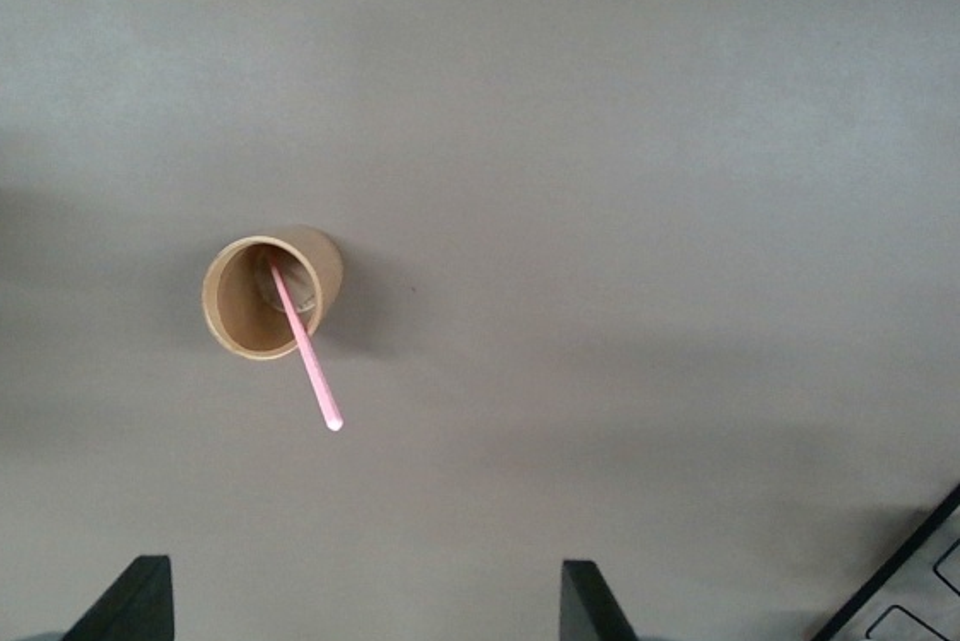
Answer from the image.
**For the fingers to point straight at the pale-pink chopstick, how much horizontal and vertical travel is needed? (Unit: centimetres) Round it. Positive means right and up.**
(-4, 0)

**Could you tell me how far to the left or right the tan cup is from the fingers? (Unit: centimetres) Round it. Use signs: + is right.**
-12

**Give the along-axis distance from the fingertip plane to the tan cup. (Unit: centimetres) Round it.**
33

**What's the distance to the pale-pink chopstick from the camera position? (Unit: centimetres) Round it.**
36

